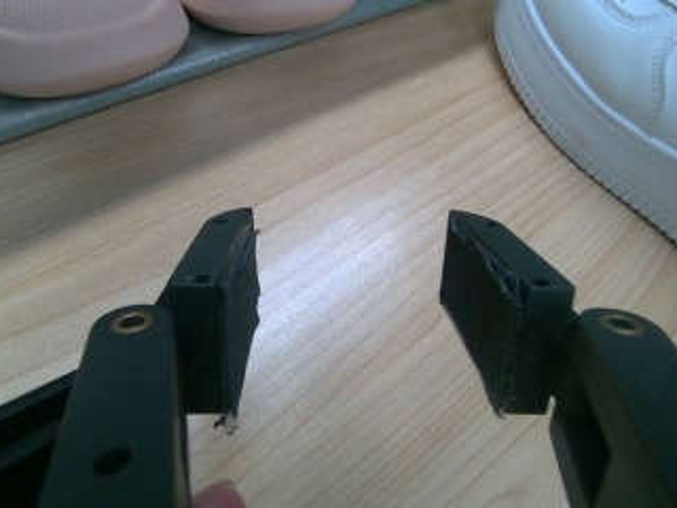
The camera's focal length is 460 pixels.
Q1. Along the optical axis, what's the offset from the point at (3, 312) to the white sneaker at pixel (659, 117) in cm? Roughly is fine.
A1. 7 cm

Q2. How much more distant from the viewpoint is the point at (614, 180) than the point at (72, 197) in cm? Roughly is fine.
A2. 6 cm

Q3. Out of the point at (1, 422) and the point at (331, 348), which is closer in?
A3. The point at (1, 422)

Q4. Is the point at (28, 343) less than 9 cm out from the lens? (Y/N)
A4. N

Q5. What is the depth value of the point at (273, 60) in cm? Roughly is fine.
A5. 22 cm

